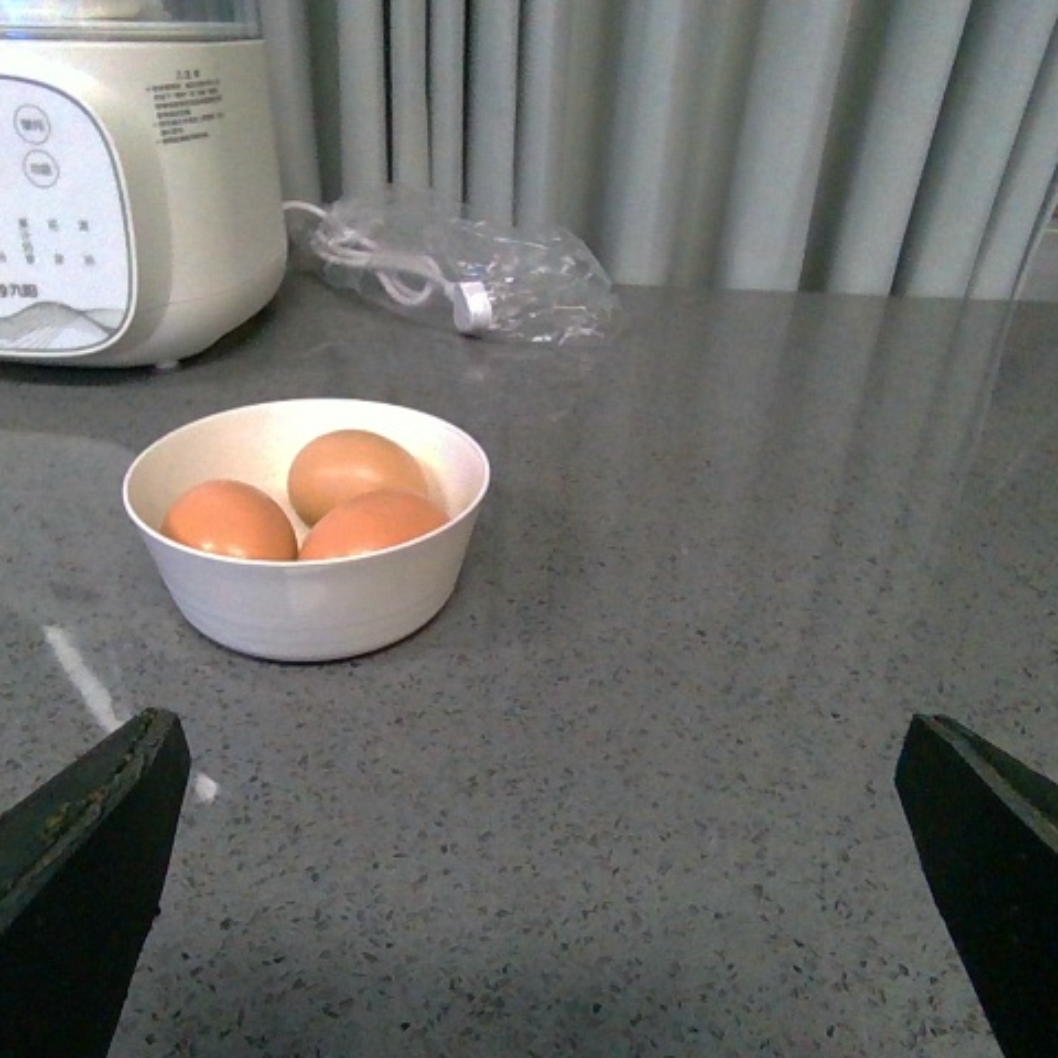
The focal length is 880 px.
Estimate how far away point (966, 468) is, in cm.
41.4
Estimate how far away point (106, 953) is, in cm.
8.4
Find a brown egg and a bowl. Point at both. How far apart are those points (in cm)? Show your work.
Brown egg: pixel (225, 516), depth ≈ 27.3 cm
Bowl: pixel (333, 607), depth ≈ 25.5 cm
Offset in the image plane ≈ 4.5 cm
Depth offset = 27.3 − 25.5 = 1.8 cm
Total distance = √(offset in the image plane² + depth offset²) = √(4.5² + 1.8²) = 4.8 cm
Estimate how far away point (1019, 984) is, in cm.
8.2
